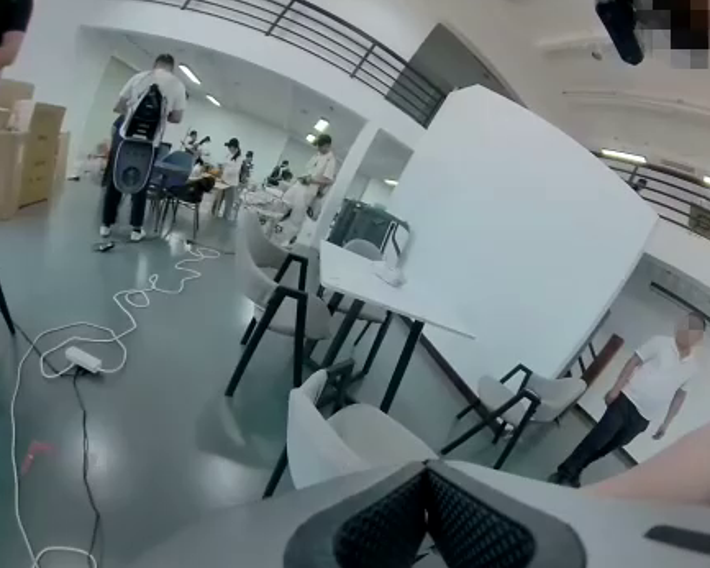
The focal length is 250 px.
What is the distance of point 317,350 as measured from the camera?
1.783 m

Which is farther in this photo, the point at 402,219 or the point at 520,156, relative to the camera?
the point at 402,219

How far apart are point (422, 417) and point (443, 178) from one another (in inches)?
120.20

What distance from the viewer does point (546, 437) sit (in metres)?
1.623

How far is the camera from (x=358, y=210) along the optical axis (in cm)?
335.7

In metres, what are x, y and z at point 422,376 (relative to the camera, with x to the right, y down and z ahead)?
(0.565, 0.799, 1.981)

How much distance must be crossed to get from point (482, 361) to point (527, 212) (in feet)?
4.690

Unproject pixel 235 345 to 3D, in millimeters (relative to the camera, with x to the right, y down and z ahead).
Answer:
(-743, 348, 1484)

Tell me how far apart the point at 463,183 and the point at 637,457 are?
449.1cm

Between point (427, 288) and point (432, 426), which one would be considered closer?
point (432, 426)

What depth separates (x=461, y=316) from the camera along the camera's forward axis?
7.379 feet

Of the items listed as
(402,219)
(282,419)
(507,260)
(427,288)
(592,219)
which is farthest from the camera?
(402,219)

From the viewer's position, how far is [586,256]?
1321 mm

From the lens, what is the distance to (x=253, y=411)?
1.090m

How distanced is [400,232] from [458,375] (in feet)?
6.404

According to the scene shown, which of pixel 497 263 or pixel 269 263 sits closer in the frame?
pixel 269 263

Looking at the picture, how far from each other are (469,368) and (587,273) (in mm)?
1286

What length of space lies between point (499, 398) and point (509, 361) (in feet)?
2.037

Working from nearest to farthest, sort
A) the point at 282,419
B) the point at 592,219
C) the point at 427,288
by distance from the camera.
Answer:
the point at 282,419 < the point at 592,219 < the point at 427,288

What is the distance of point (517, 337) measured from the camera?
5.416ft

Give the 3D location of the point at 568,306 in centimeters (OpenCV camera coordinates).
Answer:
(149.5, 9.5, 135.0)

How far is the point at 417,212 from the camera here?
351.4 centimetres

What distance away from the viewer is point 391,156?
16.634 feet
